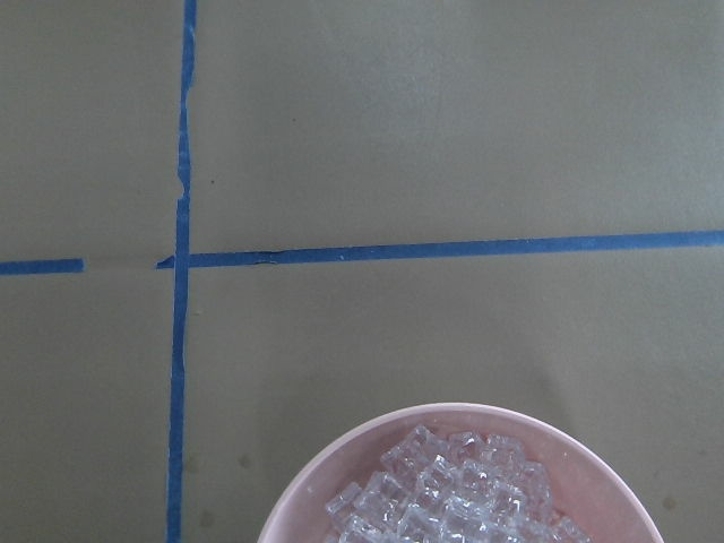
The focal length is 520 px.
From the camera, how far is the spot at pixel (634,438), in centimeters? 34 centimeters
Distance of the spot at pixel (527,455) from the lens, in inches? 12 inches
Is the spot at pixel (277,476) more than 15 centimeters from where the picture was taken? Yep
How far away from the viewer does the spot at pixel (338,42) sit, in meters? 0.39 meters
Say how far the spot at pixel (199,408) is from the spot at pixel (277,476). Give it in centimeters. 7 centimeters
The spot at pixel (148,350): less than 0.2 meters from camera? Nope
